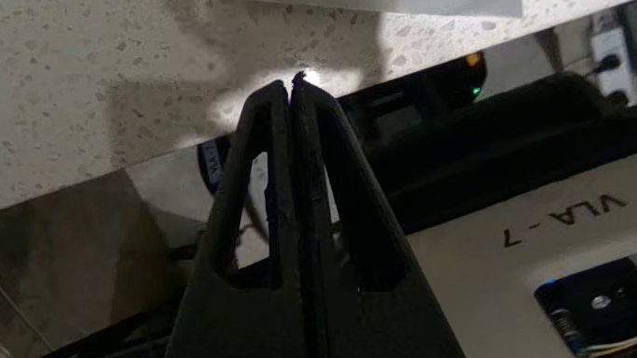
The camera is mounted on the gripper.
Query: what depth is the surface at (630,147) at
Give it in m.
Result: 0.350 metres
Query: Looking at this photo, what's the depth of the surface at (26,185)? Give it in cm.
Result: 22.9 centimetres
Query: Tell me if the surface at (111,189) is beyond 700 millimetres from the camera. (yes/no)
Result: yes
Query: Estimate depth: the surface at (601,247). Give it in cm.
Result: 30.4 centimetres
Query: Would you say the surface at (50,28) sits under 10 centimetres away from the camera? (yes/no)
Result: no
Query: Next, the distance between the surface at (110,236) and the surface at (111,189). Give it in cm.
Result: 10.7 centimetres
